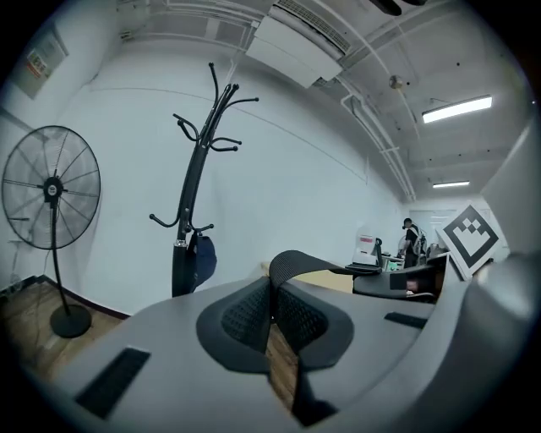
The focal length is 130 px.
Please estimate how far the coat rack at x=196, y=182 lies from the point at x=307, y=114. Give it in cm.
192.8 cm
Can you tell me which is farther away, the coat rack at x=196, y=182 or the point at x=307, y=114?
It would be the point at x=307, y=114.
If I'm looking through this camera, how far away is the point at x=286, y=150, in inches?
Approximately 53.8 in.
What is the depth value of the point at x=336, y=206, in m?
Close to 1.774 m.
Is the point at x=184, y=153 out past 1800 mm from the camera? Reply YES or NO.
NO.
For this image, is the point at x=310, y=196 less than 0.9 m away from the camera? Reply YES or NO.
NO.
